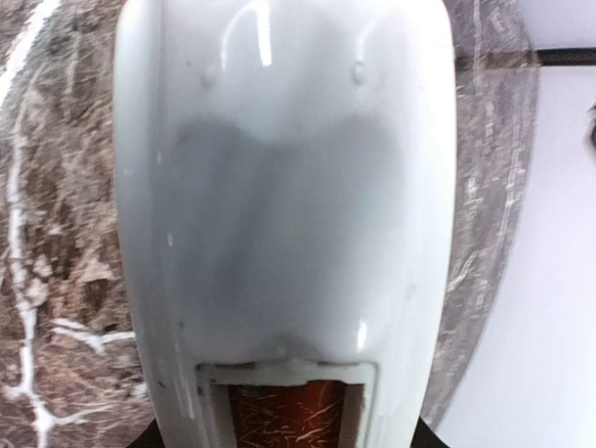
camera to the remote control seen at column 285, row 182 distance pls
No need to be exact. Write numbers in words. Five centimetres.
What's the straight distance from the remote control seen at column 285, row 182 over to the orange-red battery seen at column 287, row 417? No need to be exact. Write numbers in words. Four centimetres.
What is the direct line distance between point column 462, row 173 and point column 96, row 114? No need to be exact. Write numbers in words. Thirty-five centimetres.
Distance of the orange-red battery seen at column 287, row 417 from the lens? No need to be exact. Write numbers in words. Five centimetres.
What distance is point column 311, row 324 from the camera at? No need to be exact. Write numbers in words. Five centimetres.
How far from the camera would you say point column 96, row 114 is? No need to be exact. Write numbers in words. Thirteen centimetres.
